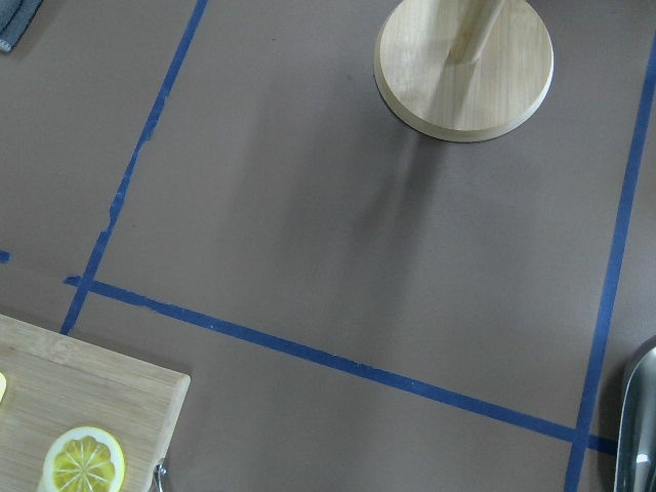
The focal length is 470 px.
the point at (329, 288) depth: 14.8 inches
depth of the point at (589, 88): 15.8 inches
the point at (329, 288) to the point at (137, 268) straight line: 6.2 inches
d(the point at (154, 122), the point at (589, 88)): 14.8 inches
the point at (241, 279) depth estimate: 15.0 inches
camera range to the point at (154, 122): 16.4 inches
